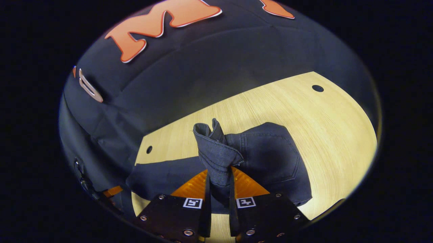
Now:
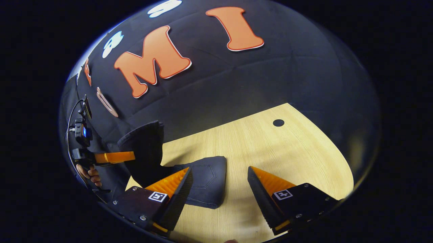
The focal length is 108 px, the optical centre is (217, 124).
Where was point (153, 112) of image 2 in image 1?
[153, 79]
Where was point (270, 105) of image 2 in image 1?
[298, 71]
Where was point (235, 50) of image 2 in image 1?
[271, 13]
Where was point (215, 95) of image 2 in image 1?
[248, 51]
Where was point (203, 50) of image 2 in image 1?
[235, 2]
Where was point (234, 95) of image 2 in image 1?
[269, 54]
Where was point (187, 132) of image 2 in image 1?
[202, 104]
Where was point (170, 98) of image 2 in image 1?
[182, 53]
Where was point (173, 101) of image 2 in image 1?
[187, 57]
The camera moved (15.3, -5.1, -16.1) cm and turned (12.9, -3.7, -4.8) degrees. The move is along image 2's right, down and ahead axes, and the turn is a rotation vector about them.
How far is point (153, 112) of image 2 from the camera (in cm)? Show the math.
Match in image 1: (153, 79)
Lens distortion: too large to triangulate
Depth ≈ 52.0 cm
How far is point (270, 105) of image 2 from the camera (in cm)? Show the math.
Match in image 1: (298, 71)
Lens distortion: too large to triangulate
Depth ≈ 54.1 cm
